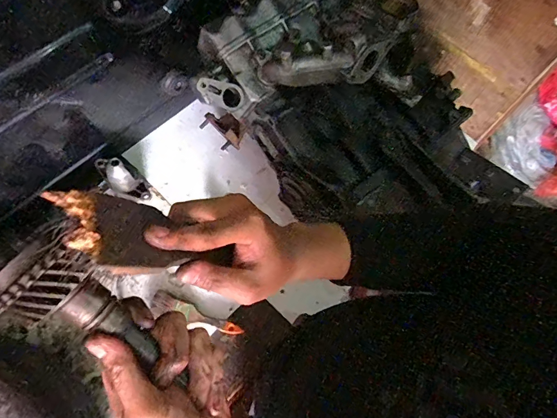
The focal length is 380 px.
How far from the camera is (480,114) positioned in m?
0.861

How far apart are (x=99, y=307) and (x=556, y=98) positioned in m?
1.676

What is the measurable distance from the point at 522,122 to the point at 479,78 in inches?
34.41

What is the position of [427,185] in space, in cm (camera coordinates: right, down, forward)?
(24.1, -3.8, 61.9)

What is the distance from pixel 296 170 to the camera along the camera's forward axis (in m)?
0.665

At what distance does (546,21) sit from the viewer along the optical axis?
640mm

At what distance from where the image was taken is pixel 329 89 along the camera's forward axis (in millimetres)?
602

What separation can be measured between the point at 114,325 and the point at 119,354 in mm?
19

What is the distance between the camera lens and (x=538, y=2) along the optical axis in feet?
2.055

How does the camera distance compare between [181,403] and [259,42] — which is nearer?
[181,403]

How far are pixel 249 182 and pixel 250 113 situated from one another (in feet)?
0.757

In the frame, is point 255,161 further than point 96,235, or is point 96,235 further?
point 255,161

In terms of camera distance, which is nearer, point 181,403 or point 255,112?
point 181,403

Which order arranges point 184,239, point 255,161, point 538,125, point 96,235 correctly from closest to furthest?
point 96,235 < point 184,239 < point 255,161 < point 538,125

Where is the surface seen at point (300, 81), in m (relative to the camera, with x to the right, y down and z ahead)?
(0.033, -0.197, 0.590)

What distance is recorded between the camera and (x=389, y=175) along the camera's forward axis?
0.632 m

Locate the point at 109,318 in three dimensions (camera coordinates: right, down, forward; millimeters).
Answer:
(-109, 70, 245)

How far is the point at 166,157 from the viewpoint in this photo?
0.878 metres

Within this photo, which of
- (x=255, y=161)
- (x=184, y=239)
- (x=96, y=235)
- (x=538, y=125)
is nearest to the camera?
(x=96, y=235)

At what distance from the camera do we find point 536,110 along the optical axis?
1445 mm

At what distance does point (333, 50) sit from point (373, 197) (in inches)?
9.51

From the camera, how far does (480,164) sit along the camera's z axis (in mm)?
595

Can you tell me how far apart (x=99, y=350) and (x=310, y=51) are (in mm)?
496
